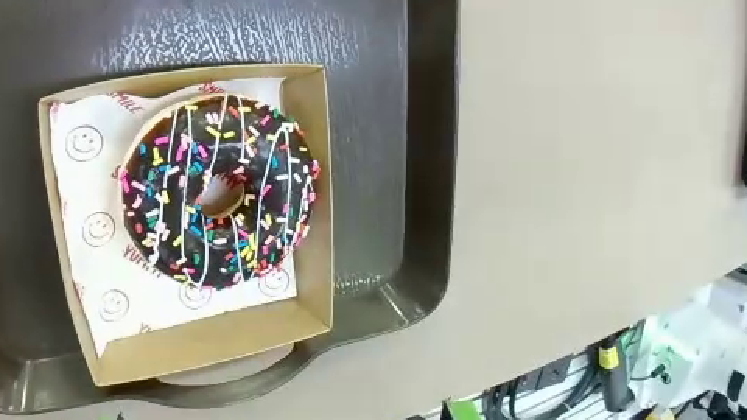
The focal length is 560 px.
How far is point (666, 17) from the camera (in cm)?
39.6
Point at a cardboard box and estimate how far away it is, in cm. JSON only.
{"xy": [241, 333], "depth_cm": 30.2}
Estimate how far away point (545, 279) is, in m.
0.425
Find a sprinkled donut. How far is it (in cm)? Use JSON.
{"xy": [218, 175], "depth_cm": 25.7}
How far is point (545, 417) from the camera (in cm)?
74.6
